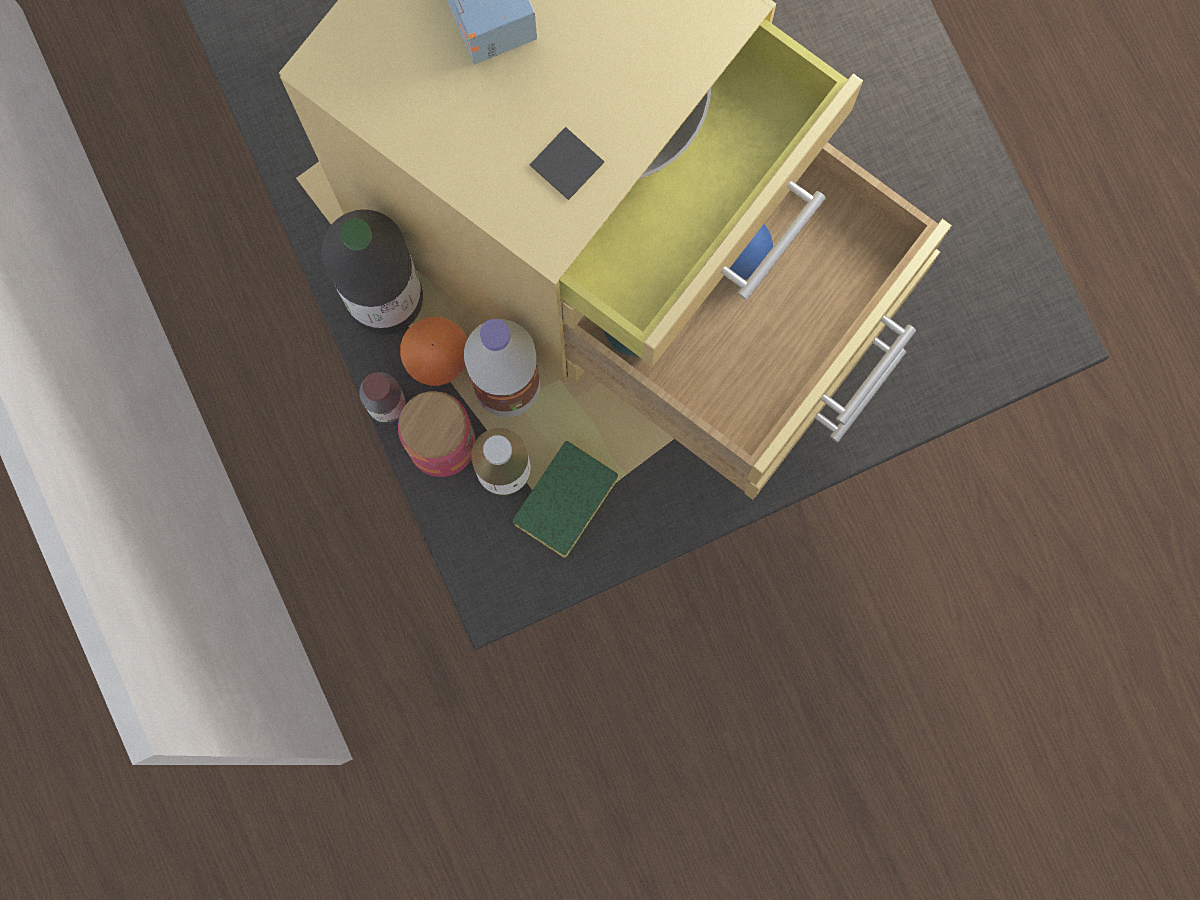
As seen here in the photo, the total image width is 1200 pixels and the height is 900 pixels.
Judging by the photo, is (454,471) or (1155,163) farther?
(1155,163)

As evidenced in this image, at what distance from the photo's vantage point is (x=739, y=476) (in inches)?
91.79

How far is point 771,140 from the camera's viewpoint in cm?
213.4

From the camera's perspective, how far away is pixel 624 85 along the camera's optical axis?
2039mm

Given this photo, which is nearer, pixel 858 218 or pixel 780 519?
pixel 858 218

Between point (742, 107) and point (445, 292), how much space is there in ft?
1.746

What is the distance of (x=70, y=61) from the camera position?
11.625 feet

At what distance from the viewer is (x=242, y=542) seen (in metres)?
3.236

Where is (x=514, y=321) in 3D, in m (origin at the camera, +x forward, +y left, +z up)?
(2.378, 0.092, 0.138)

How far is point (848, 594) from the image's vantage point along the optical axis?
3.424 meters

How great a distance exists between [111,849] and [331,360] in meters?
0.822

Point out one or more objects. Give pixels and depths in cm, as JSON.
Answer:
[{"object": "bottle", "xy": [501, 461], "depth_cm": 234.9}]

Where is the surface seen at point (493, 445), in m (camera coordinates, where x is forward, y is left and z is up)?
(2.352, 0.113, 0.005)

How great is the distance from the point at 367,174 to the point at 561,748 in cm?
141.8

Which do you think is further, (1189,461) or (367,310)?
(1189,461)

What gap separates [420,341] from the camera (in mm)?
2462

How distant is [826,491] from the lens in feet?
11.307

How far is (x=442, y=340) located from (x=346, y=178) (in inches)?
9.60
